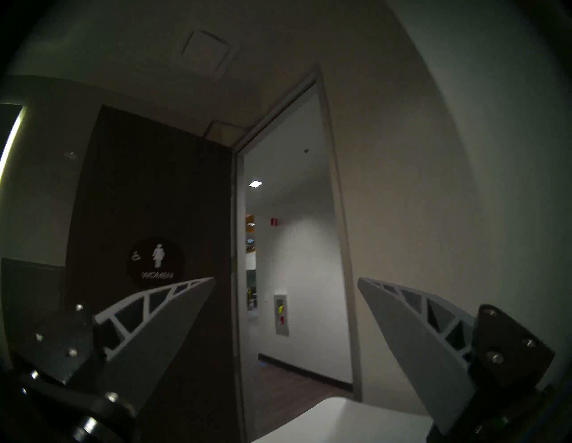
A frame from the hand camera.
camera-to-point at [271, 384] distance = 106.2 inches
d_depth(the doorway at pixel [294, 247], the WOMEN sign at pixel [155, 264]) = 82.3 inches
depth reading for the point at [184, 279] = 46.6 inches
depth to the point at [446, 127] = 21.6 inches
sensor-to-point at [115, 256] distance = 38.3 inches
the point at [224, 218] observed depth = 57.8 inches
